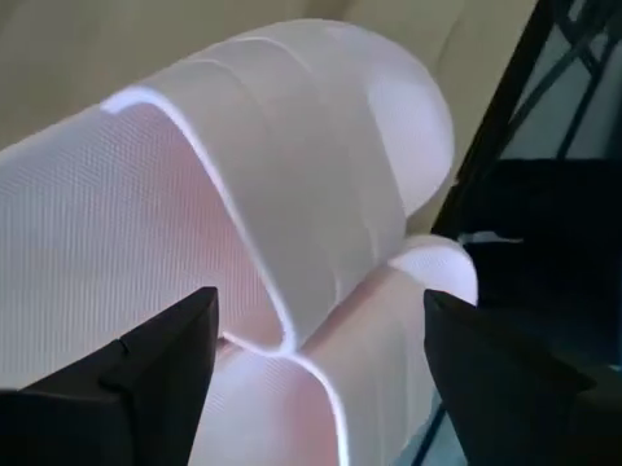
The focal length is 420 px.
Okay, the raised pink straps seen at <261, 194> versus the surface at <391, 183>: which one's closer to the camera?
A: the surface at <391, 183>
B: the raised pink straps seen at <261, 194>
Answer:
B
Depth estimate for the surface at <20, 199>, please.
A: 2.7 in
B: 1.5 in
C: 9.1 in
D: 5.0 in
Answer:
D
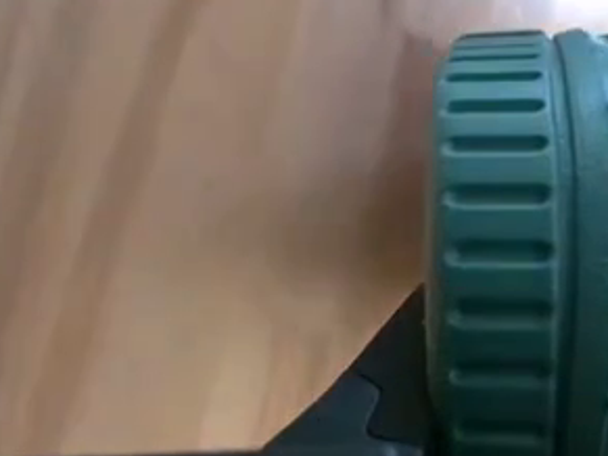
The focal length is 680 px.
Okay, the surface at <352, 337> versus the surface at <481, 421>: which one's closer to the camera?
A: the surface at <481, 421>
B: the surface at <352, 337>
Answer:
A
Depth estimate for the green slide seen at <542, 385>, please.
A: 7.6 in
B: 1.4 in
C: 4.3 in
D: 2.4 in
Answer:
D
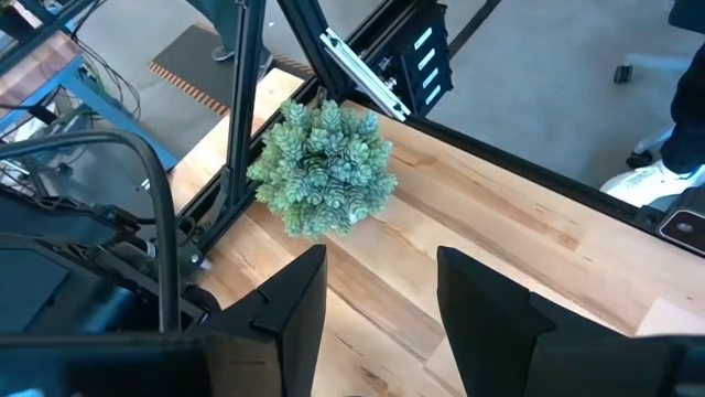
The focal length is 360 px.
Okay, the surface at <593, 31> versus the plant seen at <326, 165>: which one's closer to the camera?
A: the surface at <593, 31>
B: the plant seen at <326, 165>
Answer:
B
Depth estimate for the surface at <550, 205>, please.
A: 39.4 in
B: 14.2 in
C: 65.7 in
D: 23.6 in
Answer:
B
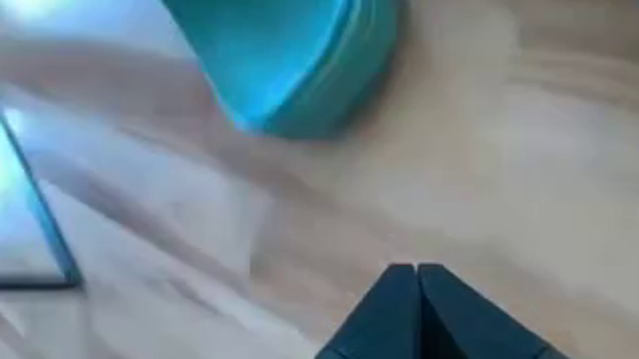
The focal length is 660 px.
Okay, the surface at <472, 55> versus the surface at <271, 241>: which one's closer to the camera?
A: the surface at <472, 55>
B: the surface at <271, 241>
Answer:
A
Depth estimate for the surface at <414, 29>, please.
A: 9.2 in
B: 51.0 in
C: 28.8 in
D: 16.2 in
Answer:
A
